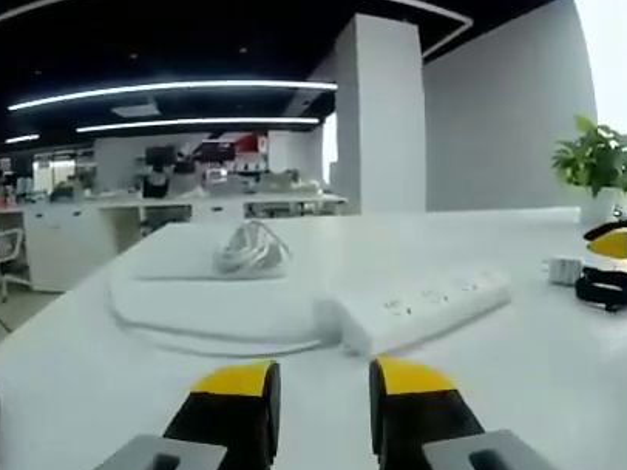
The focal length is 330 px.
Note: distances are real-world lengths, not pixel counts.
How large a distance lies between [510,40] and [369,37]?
4.611 ft

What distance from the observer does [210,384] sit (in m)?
0.088

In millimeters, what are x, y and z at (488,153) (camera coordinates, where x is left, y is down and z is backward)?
(-1681, -755, -2727)

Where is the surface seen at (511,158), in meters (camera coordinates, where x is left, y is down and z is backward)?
(-1.769, -0.655, -2.455)

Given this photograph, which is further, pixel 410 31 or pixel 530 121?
pixel 410 31

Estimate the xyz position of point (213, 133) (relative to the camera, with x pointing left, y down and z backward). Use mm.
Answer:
(1470, -1465, -4453)

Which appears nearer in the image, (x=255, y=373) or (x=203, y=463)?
(x=203, y=463)

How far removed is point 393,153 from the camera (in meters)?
3.065

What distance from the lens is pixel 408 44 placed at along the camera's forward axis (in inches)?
113.58

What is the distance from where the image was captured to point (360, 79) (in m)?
2.851

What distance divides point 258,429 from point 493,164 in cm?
320.1

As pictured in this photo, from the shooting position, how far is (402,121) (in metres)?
3.026

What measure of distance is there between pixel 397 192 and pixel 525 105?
1.521 metres

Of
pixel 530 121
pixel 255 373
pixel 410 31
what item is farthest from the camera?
pixel 410 31

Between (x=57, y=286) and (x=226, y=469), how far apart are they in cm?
287.1

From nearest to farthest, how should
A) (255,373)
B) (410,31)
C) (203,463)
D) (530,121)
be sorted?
(203,463) < (255,373) < (530,121) < (410,31)

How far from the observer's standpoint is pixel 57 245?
6.549 feet

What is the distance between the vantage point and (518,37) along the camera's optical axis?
210.4cm

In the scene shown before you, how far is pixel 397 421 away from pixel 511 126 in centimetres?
307.9

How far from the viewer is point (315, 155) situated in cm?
451.8

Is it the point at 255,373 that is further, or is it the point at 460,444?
the point at 255,373

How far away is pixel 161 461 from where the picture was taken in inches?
2.08

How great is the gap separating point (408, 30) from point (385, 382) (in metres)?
3.663
